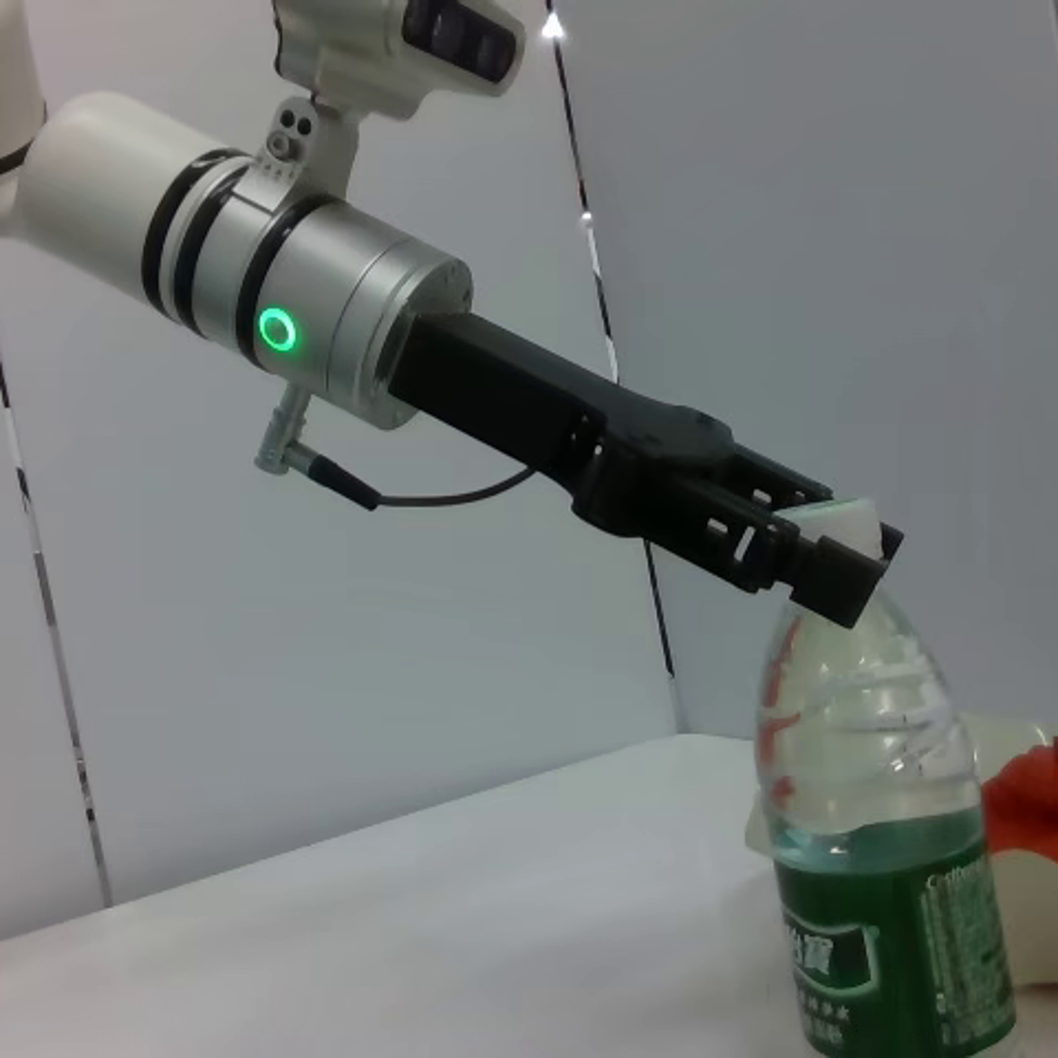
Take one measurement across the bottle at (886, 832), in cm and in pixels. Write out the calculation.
Physical span ≈ 5.6 cm
Edge pixels: (775, 851), (981, 817)
Apparent span = sqrt((981 - 775)^2 + (851 - 817)^2) = 209 px
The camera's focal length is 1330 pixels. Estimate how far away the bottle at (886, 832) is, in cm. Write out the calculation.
Distance = focal length * physical span / apparent span = 1330 * 5.6 / 209 = 35.6 cm
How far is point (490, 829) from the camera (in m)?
0.79
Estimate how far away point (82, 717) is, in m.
0.81
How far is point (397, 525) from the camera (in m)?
0.89
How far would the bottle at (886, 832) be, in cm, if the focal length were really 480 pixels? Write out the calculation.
Distance = focal length * physical span / apparent span = 480 * 5.6 / 209 = 12.9 cm
